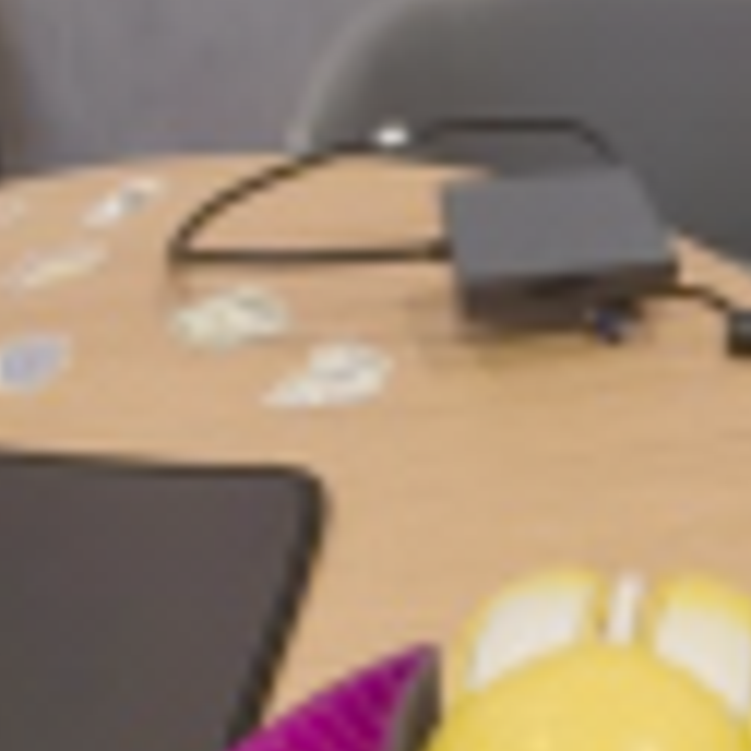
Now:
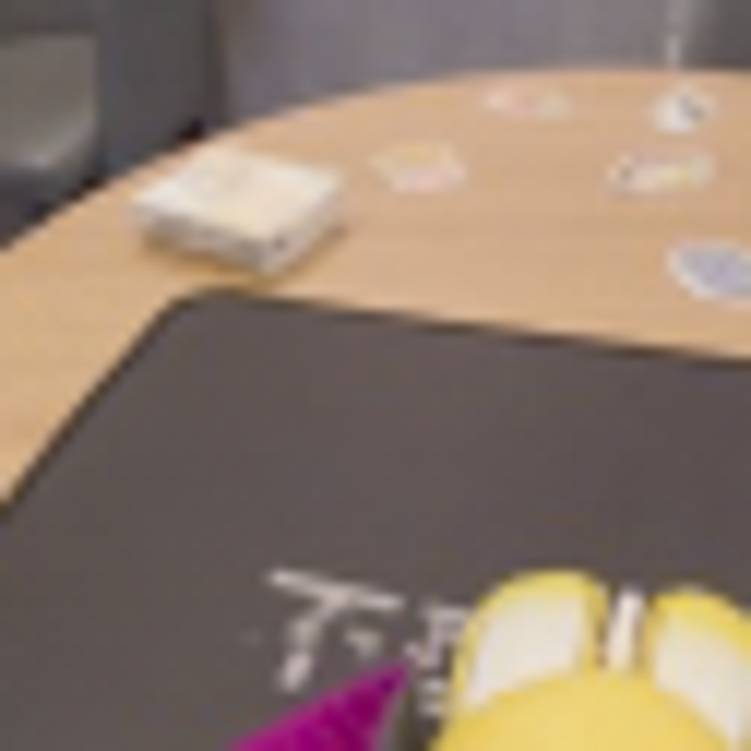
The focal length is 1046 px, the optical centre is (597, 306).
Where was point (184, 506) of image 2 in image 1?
out of view
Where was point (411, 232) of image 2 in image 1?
out of view
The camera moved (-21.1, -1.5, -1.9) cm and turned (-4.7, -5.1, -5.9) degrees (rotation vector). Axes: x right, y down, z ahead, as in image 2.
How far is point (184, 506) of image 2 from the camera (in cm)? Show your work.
In image 1: out of view, so can't triangulate
Depth ≈ 24.6 cm
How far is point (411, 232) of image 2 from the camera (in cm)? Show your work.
In image 1: out of view, so can't triangulate
Depth ≈ 37.5 cm
